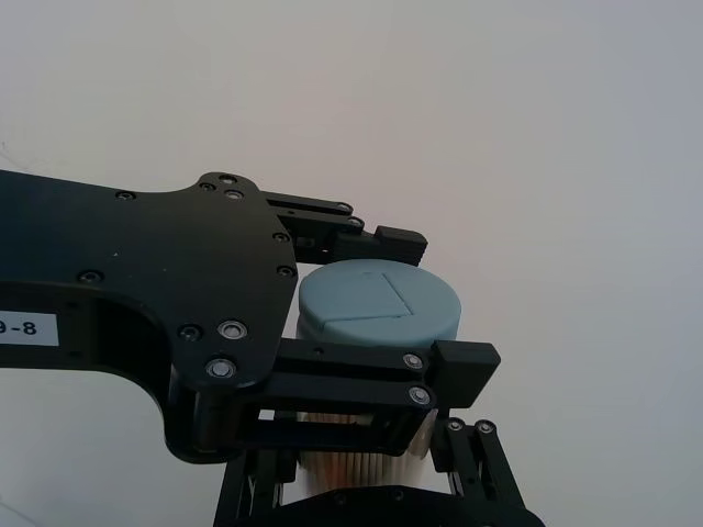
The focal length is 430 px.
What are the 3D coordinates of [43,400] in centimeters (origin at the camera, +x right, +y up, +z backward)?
(-35.5, -15.8, -49.8)

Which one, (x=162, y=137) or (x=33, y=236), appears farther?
(x=162, y=137)

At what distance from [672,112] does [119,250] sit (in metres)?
0.388

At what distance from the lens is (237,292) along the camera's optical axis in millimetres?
91

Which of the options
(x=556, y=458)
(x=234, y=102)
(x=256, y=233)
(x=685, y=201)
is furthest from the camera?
(x=234, y=102)

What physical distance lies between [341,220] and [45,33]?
1.765 feet

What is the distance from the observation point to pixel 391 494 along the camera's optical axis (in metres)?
0.100

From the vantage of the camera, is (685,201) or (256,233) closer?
(256,233)

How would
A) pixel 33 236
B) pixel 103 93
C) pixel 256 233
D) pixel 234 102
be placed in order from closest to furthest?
pixel 33 236 → pixel 256 233 → pixel 234 102 → pixel 103 93

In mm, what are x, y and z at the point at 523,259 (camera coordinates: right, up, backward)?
(146, 4, -361)

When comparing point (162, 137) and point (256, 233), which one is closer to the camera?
point (256, 233)

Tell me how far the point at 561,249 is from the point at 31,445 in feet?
1.994

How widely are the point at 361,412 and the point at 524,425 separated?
325 mm

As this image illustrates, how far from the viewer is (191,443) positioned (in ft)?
0.269

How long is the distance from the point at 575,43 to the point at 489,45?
0.065 metres

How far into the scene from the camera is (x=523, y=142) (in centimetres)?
35.8

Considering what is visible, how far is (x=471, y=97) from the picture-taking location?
0.369 metres

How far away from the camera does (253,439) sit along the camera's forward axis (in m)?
0.084

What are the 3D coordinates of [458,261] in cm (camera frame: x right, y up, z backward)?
(9.5, 0.2, -37.6)

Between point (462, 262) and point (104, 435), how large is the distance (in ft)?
1.397

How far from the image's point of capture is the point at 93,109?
47.9cm

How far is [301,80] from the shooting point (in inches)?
16.21

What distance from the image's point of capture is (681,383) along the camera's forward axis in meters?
0.329
